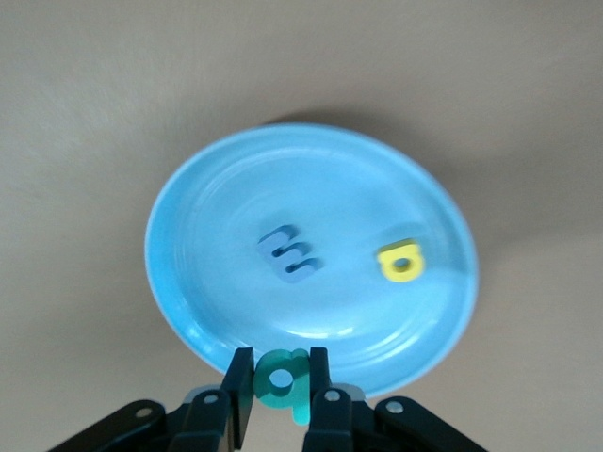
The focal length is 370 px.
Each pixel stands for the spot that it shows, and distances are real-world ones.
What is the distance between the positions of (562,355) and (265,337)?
0.673 feet

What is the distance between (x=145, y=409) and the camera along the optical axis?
10.9 centimetres

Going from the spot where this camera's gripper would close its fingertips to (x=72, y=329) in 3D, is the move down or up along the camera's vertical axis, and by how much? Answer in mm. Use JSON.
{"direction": "down", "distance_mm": 22}

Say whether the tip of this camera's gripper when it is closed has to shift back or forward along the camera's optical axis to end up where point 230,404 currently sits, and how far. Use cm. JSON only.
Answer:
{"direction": "back", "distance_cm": 4.7}

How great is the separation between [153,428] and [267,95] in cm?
15.9

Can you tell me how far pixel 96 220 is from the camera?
250 millimetres

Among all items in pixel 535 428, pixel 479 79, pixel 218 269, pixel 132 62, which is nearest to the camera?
pixel 479 79

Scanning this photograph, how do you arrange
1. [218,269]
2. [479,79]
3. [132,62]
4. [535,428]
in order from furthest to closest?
[535,428] > [218,269] > [132,62] > [479,79]

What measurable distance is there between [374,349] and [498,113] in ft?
0.548

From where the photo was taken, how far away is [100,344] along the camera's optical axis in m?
0.310

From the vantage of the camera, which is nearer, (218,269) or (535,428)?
(218,269)

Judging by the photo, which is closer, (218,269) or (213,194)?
(213,194)

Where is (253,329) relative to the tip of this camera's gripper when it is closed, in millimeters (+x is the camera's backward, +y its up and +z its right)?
(-102, -10, -27)

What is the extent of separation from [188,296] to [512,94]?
226 mm

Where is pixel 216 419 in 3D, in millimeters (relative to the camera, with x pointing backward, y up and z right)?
(-105, -55, -26)

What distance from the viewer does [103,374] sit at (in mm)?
329

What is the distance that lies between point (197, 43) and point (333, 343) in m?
0.207

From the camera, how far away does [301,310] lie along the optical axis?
25.4 cm

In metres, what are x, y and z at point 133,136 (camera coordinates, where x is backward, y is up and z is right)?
(-0.217, 0.056, -0.102)

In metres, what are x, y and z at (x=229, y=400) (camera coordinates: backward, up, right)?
(-0.119, -0.056, -0.025)

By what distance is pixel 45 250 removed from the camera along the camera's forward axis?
26.9cm

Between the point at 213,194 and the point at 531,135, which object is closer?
the point at 531,135

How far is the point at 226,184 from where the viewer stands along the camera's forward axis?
214 mm

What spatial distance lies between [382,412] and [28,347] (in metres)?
0.354

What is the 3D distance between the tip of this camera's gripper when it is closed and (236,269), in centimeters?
9.5

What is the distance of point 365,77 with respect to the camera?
18.3cm

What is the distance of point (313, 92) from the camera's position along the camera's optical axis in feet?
0.625
